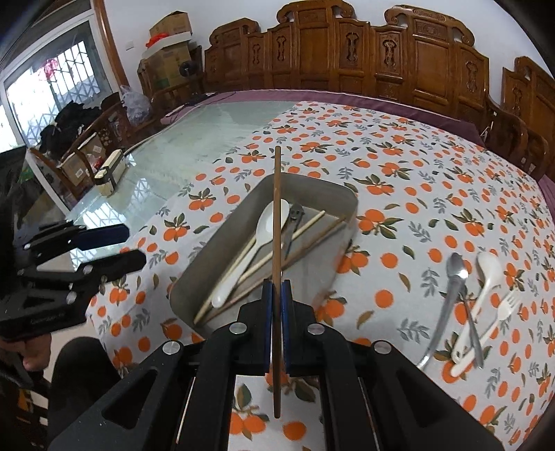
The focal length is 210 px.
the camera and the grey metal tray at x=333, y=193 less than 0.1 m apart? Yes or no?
no
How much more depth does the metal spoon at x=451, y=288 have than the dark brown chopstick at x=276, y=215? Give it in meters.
around 0.032 m
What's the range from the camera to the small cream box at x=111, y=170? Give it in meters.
around 0.464 m
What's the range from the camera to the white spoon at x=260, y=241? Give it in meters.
around 0.263 m
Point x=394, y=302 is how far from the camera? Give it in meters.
around 0.190 m
